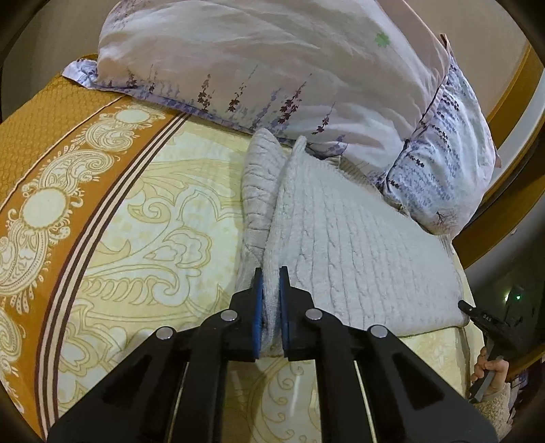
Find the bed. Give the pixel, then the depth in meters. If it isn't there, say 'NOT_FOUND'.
x=143, y=218, 0.123 metres

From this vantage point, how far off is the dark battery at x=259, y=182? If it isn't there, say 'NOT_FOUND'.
NOT_FOUND

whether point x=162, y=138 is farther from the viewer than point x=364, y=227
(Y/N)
N

